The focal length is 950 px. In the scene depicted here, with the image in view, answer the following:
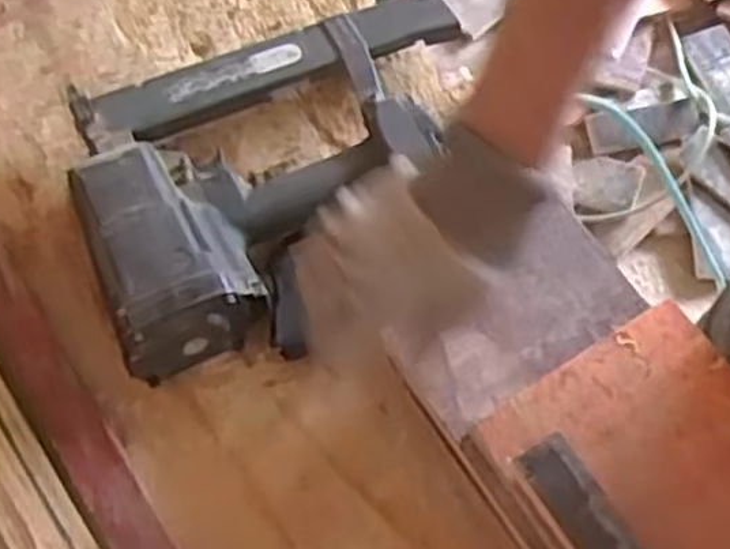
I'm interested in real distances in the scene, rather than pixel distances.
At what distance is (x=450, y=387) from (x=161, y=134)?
0.927 ft

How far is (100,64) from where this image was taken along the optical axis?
0.762m

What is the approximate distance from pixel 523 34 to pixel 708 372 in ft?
0.785

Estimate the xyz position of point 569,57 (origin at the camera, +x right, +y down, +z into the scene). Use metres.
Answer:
(0.096, -0.102, 0.438)

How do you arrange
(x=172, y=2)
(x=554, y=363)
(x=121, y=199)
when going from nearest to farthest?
(x=554, y=363) → (x=121, y=199) → (x=172, y=2)

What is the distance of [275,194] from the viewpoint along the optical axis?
2.143 feet

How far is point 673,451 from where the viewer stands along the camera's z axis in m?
0.522

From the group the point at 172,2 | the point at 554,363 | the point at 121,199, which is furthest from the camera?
the point at 172,2

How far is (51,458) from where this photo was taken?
59.5cm

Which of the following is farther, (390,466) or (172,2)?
(172,2)

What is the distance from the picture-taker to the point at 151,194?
0.627m

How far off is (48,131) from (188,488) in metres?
0.296

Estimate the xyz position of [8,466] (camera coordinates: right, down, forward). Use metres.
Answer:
(-0.209, 0.113, 0.588)

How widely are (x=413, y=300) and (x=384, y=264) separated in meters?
0.023

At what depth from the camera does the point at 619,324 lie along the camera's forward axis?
0.575 meters

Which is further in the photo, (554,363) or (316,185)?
(316,185)

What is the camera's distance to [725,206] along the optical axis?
1.390m

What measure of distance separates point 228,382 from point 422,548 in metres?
0.164

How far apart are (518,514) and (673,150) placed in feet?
3.512

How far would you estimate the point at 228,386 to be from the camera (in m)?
0.614

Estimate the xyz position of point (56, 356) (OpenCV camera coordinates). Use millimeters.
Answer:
(-192, 50, 616)

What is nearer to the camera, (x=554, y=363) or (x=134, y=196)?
(x=554, y=363)

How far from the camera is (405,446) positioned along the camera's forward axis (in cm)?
61.6
